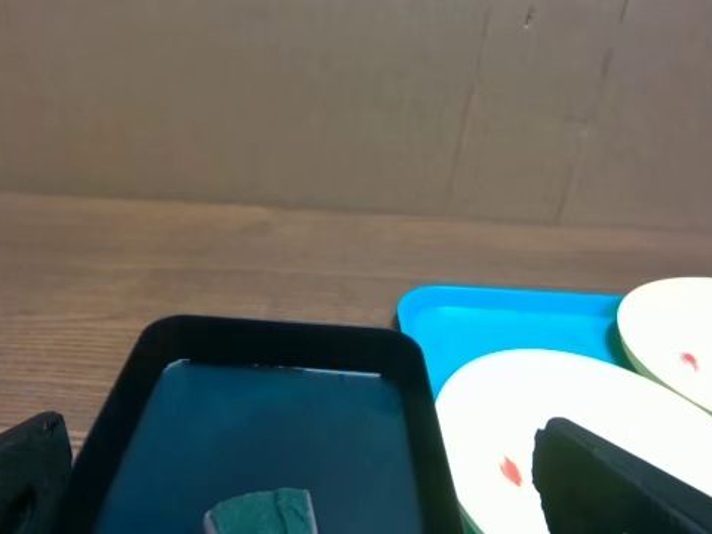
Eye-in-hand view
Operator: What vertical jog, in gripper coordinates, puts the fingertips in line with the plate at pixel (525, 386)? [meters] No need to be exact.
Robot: 0.14 m down
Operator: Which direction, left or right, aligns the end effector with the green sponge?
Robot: left
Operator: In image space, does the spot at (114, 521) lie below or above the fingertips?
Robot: below
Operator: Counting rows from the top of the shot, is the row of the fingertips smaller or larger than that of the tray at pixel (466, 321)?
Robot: larger
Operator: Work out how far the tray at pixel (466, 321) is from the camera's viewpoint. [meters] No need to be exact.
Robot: 0.41 m
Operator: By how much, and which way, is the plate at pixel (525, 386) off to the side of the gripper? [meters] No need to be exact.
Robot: 0.15 m right
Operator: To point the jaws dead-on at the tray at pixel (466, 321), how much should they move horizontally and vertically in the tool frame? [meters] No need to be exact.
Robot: 0.14 m right / 0.15 m down
